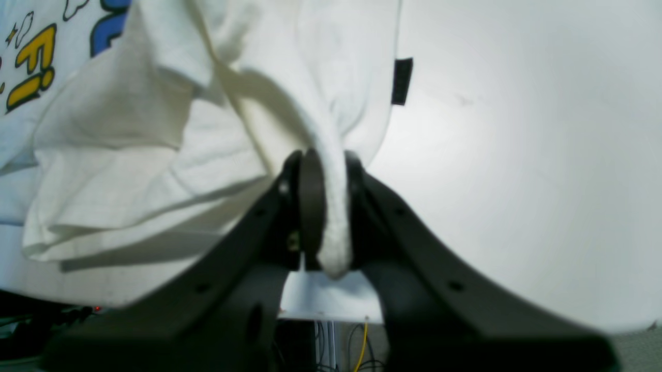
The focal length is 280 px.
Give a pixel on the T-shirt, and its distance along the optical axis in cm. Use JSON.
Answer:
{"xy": [337, 219], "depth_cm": 9.5}

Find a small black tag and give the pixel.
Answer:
[401, 81]

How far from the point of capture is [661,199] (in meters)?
0.11

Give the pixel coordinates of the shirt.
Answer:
[130, 144]
